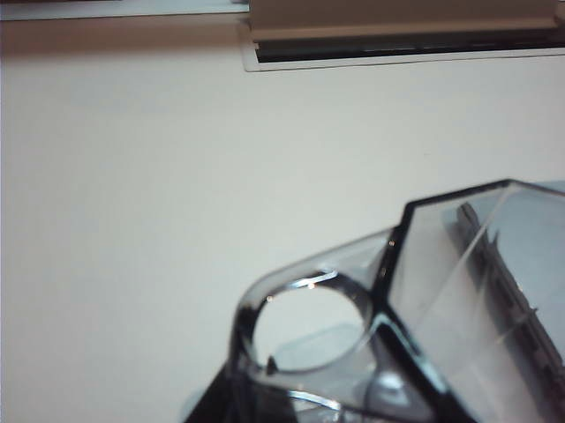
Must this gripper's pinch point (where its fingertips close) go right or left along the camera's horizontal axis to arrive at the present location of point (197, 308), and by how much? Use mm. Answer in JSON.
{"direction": "left", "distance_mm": 34}

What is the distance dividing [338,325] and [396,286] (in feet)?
0.124

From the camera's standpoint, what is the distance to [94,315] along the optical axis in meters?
0.185

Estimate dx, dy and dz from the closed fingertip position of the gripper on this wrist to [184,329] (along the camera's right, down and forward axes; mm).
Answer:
(-38, 15, 86)

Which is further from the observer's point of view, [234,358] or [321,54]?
[321,54]

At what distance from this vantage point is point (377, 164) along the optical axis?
0.888 feet

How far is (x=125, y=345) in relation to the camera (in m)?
0.175

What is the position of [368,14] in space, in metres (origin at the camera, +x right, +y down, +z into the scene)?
(0.088, -0.222, 0.450)

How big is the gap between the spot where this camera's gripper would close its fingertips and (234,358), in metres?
0.082

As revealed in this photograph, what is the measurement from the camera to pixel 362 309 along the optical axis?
7.50 inches

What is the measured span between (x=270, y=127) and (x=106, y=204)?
0.128 meters

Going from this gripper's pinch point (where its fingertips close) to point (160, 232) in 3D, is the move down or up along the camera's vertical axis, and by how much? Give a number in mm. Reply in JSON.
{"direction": "up", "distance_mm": 27}

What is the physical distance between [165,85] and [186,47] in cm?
8.1

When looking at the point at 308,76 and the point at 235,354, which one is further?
the point at 308,76

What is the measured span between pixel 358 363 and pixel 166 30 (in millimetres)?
403

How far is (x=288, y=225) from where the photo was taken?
0.228 metres

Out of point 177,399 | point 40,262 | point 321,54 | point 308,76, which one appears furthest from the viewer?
point 321,54

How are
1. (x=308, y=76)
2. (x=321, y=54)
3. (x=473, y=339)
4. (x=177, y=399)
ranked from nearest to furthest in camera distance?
(x=177, y=399)
(x=473, y=339)
(x=308, y=76)
(x=321, y=54)

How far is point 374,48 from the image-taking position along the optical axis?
1.355ft

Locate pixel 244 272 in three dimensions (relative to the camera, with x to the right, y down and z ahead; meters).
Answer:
(-0.023, 0.031, 0.204)

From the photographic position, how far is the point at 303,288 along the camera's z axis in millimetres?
198

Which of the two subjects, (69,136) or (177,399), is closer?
(177,399)

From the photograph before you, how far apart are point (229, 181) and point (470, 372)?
0.167m

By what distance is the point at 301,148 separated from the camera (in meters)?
0.282

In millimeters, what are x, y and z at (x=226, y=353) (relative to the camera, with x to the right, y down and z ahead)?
(-27, 61, 173)

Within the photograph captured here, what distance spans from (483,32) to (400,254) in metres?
0.364

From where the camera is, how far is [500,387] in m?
0.166
